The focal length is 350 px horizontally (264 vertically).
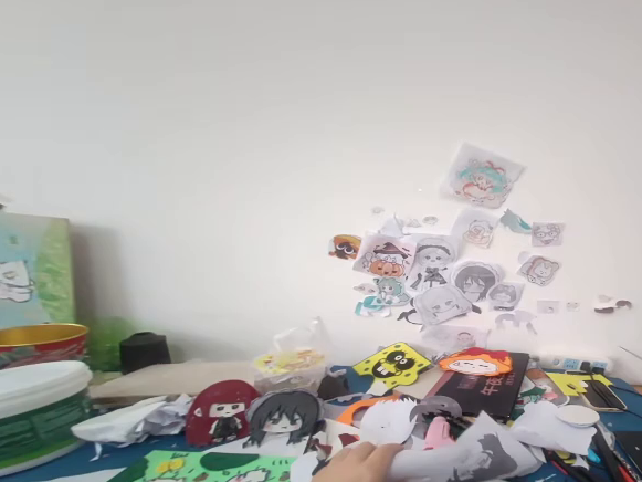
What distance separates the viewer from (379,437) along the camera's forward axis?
1.546 feet

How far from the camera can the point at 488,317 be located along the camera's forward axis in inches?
26.78

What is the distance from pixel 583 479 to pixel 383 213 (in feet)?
2.129

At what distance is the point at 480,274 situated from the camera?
2.208ft

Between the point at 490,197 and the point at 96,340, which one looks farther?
the point at 96,340

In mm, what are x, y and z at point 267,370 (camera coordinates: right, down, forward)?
(-70, 234, 545)

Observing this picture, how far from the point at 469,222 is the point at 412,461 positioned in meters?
0.532

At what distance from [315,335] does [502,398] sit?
0.322 meters

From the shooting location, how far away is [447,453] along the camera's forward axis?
31.6cm

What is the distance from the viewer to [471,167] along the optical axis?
2.165 ft

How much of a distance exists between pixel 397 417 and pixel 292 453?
140 mm

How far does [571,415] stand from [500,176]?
1.910 ft

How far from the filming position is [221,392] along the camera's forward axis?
601mm

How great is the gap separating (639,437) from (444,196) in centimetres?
65.4

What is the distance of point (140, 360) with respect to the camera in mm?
859

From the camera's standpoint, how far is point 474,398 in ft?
1.605

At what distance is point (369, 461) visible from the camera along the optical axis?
0.306m

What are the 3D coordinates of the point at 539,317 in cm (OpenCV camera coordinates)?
(43.7, 21.1, 64.3)

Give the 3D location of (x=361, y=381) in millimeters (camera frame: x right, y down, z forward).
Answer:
(62, 352, 678)
